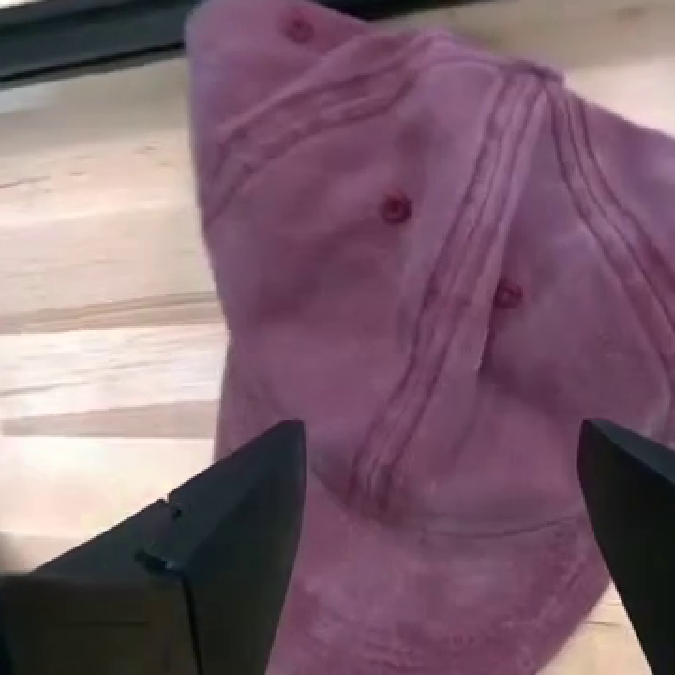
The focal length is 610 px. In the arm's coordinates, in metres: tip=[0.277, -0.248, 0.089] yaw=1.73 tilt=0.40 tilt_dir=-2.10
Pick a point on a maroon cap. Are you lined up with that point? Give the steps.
Maroon cap: at (514, 282)
Going straight down, the gripper lands at: (498, 390)
Error right in the image: about 0.003 m
Error up in the image: about 0.028 m
Image right, in the arm's axes = (cos(yaw), sin(yaw)) = (cos(1.73), sin(1.73)) = (-0.159, 0.987)
Image up, in the arm's axes = (-sin(yaw), cos(yaw)) = (-0.987, -0.159)
Move = error right * image right + error up * image up = 0.003 * (-0.159, 0.987) + 0.028 * (-0.987, -0.159) = (-0.028, -0.001) m
Goal = tip + move = (0.277, -0.248) + (-0.028, -0.001) = (0.249, -0.249) m
Length of the move = sqrt((-0.028)^2 + (-0.001)^2) = 0.028 m
Lined up (within 0.02 m)? 0.028 >= 0.02, so no
